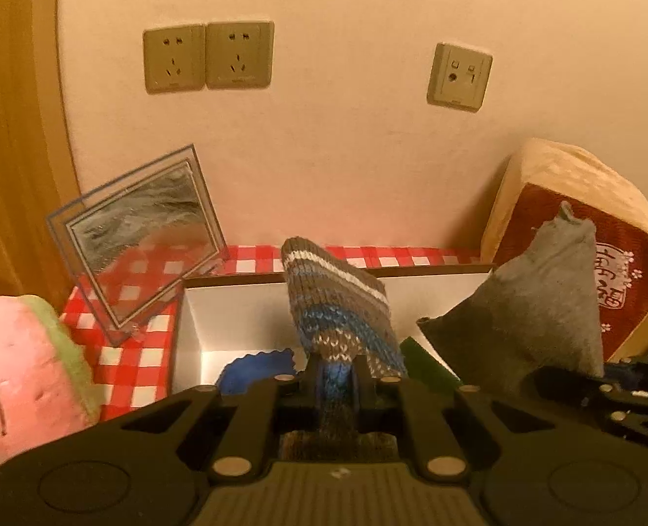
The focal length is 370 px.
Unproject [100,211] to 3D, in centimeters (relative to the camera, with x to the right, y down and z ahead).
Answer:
(-24.9, -5.9, 35.0)

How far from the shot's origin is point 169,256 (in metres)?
0.440

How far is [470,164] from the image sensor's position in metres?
0.518

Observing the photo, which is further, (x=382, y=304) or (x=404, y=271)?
(x=404, y=271)

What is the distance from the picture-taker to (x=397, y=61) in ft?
1.374

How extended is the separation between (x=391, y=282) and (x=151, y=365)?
28.7cm

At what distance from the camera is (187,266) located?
1.537 feet

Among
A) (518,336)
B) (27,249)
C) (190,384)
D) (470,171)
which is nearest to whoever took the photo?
(518,336)

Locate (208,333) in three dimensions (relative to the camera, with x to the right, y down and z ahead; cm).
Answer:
(-12.6, 7.7, 38.0)

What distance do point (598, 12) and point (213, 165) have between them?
25.77 inches

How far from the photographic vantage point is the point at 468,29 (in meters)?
0.389

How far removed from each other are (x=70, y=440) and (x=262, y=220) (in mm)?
504

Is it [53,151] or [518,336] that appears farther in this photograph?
[53,151]

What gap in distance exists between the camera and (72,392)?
0.810 feet

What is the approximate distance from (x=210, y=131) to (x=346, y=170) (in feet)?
0.653

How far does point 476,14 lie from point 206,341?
0.537 metres

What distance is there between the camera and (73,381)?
255 mm

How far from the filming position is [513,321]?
0.177 m

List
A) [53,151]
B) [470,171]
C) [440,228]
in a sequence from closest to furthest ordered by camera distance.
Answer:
[53,151] → [470,171] → [440,228]

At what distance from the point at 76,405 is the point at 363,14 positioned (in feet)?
1.723

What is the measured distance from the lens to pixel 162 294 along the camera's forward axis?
43.8 centimetres

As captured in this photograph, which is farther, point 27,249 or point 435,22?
point 435,22

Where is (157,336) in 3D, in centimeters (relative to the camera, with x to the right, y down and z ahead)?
(-20.6, 8.9, 41.1)
